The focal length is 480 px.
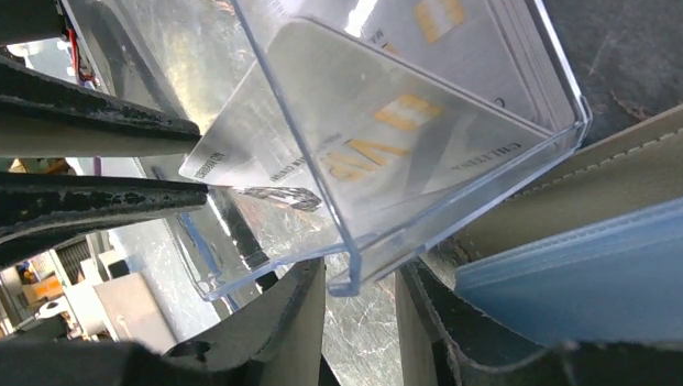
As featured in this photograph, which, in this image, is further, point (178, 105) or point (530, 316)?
point (178, 105)

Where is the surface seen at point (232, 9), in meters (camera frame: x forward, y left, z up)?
(0.193, 0.043, 0.073)

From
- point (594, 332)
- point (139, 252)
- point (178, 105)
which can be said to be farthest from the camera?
point (139, 252)

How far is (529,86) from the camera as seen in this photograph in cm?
9.5

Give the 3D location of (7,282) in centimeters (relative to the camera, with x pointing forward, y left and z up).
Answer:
(307.6, 211.2, -56.6)

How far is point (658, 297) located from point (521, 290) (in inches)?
1.33

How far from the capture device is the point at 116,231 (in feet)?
2.324

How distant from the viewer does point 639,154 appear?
3.42 inches

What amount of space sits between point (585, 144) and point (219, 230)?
10.09 inches

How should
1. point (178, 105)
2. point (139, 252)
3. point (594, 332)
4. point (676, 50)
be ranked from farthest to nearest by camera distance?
point (139, 252) → point (178, 105) → point (594, 332) → point (676, 50)

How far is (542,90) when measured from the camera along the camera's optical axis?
0.308 ft

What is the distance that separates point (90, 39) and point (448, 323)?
37.8 cm

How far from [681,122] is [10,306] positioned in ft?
12.067

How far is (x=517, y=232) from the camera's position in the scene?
0.117 m

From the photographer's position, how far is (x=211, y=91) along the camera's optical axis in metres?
0.243

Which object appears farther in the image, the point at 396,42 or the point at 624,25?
the point at 396,42

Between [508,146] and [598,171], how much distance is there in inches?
0.75

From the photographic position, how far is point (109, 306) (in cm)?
62.9

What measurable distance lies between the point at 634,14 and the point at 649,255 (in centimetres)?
4.3

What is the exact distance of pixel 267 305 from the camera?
0.315ft

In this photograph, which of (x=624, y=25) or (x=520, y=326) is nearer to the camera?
(x=624, y=25)

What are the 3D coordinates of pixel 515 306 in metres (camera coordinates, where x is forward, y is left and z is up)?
(0.117, -0.044, -0.029)

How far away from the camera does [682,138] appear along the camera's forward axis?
0.080 metres
